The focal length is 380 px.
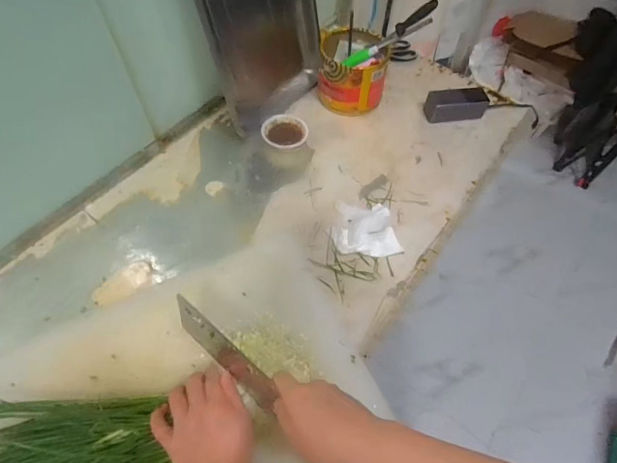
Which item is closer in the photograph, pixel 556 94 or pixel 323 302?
pixel 323 302

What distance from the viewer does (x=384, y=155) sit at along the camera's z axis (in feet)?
2.48

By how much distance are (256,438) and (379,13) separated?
3.402ft

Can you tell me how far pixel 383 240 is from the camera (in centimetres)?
64.2

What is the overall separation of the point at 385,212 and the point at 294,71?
39.0 centimetres

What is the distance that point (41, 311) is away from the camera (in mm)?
579

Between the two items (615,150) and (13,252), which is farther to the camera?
(615,150)

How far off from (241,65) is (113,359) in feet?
1.84

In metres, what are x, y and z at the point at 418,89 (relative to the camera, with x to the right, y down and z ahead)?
(0.253, -0.326, 0.866)

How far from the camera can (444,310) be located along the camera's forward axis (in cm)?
163.3

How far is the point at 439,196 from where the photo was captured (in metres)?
0.70

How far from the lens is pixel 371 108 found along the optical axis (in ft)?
2.64

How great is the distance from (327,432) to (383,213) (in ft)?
1.35

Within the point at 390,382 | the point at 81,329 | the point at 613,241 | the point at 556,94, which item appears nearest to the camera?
the point at 81,329

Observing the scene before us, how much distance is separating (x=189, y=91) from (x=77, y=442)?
586 mm

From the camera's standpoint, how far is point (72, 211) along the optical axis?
67.2cm

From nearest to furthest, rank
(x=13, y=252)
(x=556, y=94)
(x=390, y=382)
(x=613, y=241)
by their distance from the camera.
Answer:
(x=13, y=252) → (x=390, y=382) → (x=613, y=241) → (x=556, y=94)

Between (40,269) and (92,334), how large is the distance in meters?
0.16

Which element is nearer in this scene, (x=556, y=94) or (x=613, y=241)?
(x=613, y=241)

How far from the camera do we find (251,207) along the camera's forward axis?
2.222 ft

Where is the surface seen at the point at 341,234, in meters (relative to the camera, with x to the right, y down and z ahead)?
(0.057, 0.005, 0.638)

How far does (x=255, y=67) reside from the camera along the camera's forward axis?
0.77 m

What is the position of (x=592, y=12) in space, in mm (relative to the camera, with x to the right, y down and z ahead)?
(1160, -893, 1526)
